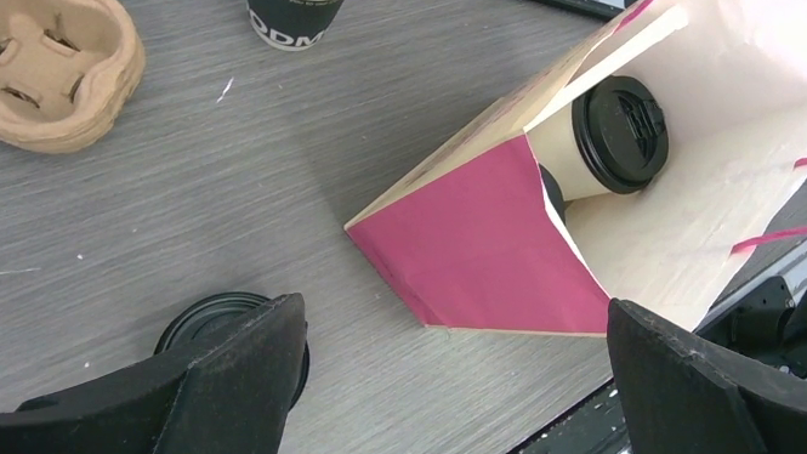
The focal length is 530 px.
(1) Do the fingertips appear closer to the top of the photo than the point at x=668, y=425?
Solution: Yes.
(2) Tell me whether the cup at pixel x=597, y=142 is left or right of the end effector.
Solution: right
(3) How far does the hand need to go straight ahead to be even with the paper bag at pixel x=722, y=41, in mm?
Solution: About 226 mm.
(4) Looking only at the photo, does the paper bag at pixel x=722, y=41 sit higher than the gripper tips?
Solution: Yes.
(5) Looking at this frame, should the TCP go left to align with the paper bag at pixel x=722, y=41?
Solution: no
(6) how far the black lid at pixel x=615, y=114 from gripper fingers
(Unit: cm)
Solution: It's 27 cm.
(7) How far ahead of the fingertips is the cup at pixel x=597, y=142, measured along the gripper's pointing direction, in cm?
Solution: 20 cm in the pointing direction.
